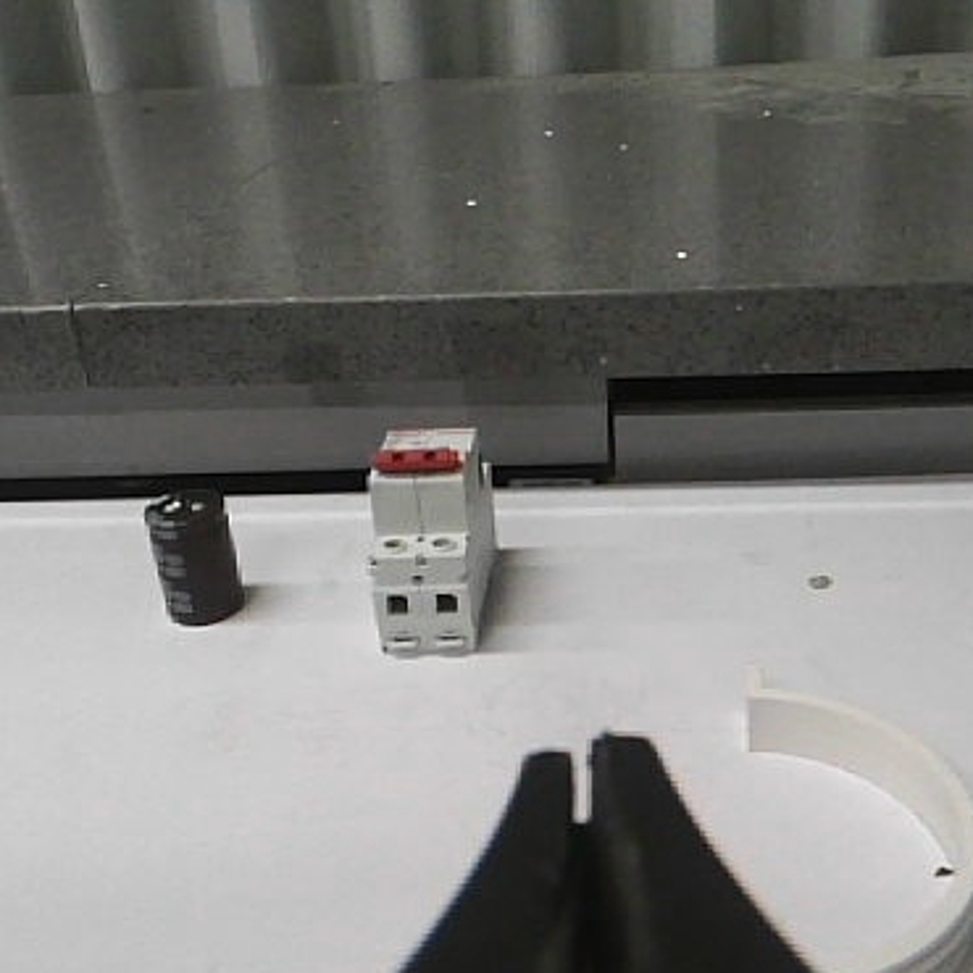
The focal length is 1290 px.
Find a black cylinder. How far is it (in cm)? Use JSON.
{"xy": [185, 522], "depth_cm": 48.7}
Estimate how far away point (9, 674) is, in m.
0.482
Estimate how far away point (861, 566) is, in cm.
51.8
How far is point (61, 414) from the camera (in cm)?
59.0
